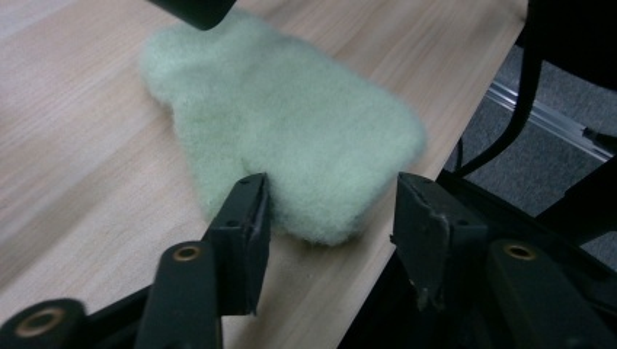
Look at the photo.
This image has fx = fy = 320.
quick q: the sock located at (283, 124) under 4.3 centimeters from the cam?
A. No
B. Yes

A. No

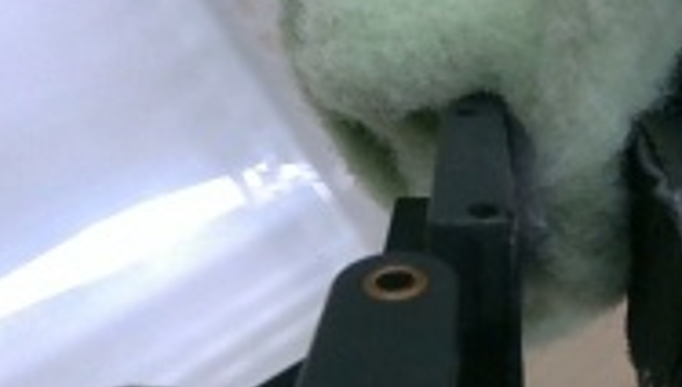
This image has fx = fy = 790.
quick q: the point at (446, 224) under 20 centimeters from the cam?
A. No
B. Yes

B. Yes

